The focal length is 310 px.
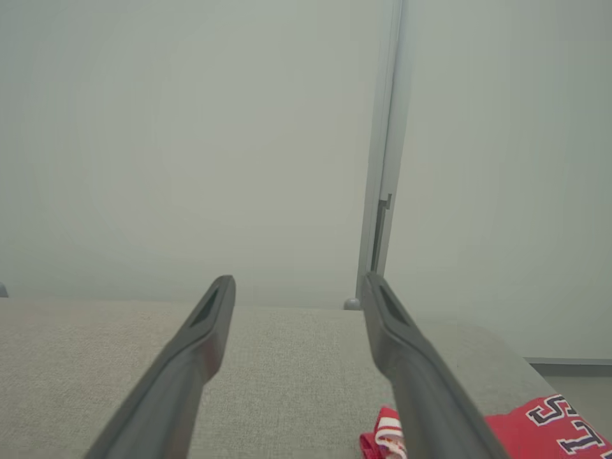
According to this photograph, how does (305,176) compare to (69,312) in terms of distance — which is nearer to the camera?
(69,312)

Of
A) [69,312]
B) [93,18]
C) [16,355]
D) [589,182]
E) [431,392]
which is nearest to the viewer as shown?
[431,392]

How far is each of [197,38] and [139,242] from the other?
46.4 centimetres

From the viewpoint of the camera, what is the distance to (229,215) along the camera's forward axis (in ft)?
2.397

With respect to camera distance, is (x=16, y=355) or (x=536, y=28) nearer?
(x=16, y=355)

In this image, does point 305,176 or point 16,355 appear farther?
point 305,176

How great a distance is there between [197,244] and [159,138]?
0.248 metres

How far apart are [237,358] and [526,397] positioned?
1.018 feet

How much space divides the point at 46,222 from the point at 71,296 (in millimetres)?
200

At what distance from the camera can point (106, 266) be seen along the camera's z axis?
0.765 metres

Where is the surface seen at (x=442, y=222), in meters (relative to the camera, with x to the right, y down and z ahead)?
(0.313, -0.014, 0.738)

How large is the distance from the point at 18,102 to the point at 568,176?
1219mm

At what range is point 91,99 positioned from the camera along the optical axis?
0.664m

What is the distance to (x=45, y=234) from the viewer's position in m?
0.742

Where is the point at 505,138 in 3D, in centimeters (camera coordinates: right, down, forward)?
(41.9, -19.1, 68.9)

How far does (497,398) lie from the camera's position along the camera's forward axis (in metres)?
0.312

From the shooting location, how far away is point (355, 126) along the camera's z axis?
68.3cm

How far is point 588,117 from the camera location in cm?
67.8

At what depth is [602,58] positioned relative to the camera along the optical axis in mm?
649

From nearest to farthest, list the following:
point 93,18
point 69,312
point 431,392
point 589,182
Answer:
1. point 431,392
2. point 69,312
3. point 93,18
4. point 589,182

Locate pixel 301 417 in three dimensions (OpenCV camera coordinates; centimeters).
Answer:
(-0.4, 16.7, 26.5)

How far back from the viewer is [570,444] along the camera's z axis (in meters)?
0.227

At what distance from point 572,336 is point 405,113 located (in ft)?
2.444
